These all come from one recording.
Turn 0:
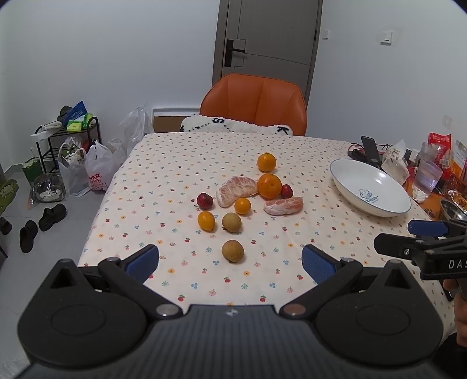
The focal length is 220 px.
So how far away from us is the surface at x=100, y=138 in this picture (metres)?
1.657
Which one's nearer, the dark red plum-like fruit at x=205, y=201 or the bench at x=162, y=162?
dark red plum-like fruit
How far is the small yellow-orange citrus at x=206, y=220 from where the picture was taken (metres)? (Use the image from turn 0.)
0.292
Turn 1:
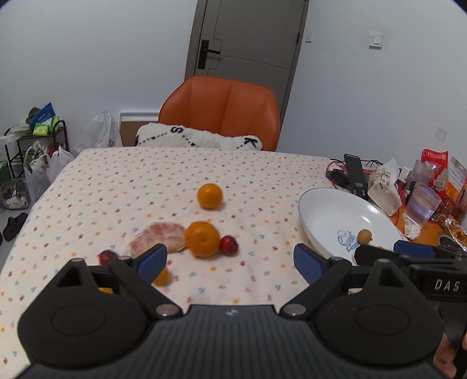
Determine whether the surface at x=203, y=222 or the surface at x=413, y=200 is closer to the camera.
surface at x=203, y=222
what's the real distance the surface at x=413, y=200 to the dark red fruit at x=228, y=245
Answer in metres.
0.470
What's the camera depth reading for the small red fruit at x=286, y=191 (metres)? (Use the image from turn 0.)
0.369
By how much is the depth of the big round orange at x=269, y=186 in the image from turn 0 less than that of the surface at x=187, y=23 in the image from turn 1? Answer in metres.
0.840
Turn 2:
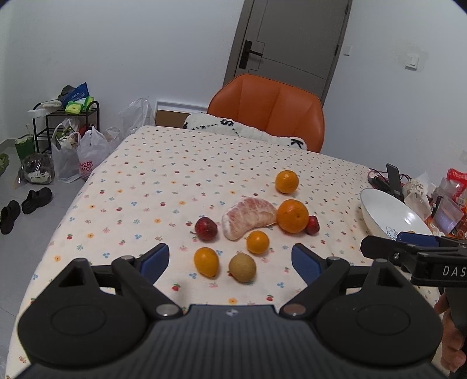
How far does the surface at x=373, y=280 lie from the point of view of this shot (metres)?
0.069
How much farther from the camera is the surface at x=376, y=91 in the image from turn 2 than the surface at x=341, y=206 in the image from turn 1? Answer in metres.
0.700
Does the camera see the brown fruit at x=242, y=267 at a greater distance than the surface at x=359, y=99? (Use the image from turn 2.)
no
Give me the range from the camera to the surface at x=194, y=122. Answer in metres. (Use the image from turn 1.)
0.834
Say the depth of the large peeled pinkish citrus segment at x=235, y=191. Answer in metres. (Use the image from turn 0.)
0.364
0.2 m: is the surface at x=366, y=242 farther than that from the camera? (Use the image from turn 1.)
yes
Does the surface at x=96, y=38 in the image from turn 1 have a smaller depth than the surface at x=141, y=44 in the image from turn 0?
yes
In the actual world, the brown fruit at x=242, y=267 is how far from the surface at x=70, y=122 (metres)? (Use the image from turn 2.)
1.772
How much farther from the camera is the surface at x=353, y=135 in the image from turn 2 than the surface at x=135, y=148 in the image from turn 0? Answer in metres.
0.822
